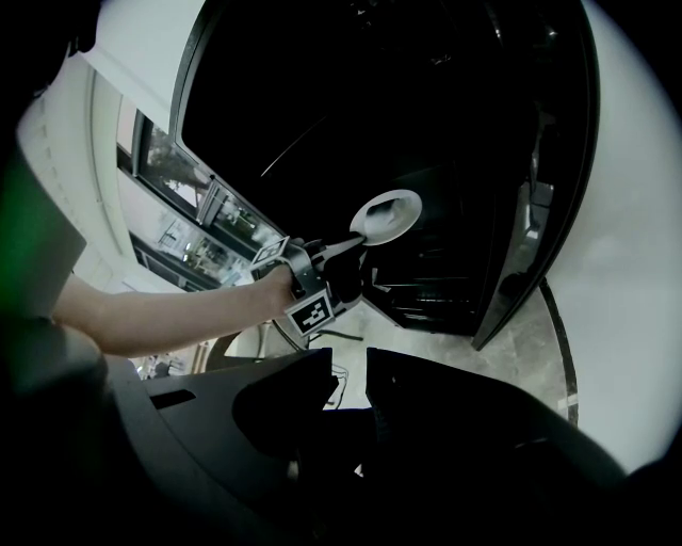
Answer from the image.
Could you estimate how much farther pixel (434, 171) is from the camera than pixel (221, 312)?
a. 7.1 inches
b. 3.5 inches
c. 1.7 inches
d. 14.3 inches
Answer: a
Could you estimate how much farther pixel (355, 334) is from the camera than pixel (497, 315)?
a. 30.1 inches
b. 51.7 inches
Answer: a
Could you estimate how much farther pixel (368, 340) is from the camera than pixel (492, 299)?
a. 4.7 inches
b. 15.4 inches
c. 28.0 inches
d. 8.5 inches
Answer: c
How far back from the lens is pixel (432, 343)?
a. 85.1 inches
b. 48.6 inches
c. 27.8 inches
d. 148.9 inches
Answer: c
how far is it pixel (368, 340) to pixel (497, 315)
a. 15.9 inches
b. 30.8 inches
Answer: b
Next, the distance between pixel (221, 312) and pixel (432, 343).
a. 33.0 inches
b. 58.7 inches
Answer: a
